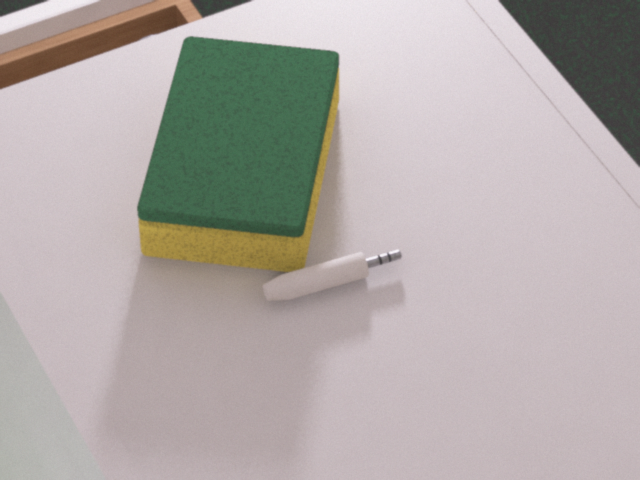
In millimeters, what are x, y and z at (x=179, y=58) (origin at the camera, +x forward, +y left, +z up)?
(860, 53, 68)

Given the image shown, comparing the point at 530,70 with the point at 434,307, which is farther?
the point at 530,70

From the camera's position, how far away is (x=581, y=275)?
0.822 m

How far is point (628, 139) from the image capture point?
2.698m

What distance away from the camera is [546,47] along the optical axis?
280.3 centimetres

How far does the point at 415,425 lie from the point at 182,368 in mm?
84

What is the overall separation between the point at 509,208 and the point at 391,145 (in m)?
0.053

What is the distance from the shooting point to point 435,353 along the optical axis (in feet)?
2.620

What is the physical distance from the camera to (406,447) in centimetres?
77.2

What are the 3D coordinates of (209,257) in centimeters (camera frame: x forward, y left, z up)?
(82.1, 3.9, -0.6)

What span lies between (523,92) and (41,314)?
0.684ft

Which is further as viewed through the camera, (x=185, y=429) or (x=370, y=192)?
(x=370, y=192)

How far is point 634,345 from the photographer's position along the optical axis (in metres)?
0.801

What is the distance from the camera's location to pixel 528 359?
2.613ft

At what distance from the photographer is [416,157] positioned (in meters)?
0.861

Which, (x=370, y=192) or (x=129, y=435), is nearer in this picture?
(x=129, y=435)

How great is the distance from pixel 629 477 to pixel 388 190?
0.497 feet
